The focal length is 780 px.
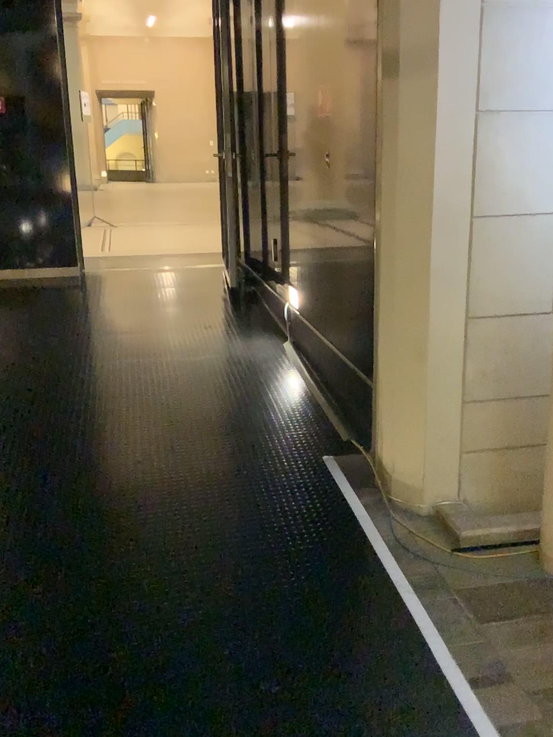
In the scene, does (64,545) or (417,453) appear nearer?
(64,545)

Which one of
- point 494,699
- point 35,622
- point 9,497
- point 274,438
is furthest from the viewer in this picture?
point 274,438

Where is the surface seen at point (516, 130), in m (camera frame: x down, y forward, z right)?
(-0.92, 2.96, 0.92)

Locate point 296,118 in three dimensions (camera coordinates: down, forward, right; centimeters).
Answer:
(-133, 413, 11)

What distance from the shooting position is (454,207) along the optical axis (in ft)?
9.82

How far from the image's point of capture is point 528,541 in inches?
121

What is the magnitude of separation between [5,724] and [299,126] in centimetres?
314

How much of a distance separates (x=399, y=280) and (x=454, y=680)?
152cm

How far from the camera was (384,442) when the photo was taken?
134 inches

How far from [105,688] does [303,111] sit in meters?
3.00

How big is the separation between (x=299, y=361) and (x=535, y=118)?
2134 millimetres

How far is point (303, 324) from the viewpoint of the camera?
481 centimetres

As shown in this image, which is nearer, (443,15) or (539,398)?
(443,15)

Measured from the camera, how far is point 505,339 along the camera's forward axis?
320cm

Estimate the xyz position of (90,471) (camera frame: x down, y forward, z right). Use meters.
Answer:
(0.45, 3.43, -0.81)

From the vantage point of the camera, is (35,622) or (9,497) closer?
(35,622)

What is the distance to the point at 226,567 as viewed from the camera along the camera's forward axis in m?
2.75

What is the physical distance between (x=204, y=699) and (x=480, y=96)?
7.46 feet

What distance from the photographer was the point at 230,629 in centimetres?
244

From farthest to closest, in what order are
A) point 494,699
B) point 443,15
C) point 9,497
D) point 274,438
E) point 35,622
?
point 274,438
point 9,497
point 443,15
point 35,622
point 494,699

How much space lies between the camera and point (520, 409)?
330cm

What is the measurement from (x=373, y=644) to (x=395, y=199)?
1.65 meters

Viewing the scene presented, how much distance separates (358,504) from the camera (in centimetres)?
316
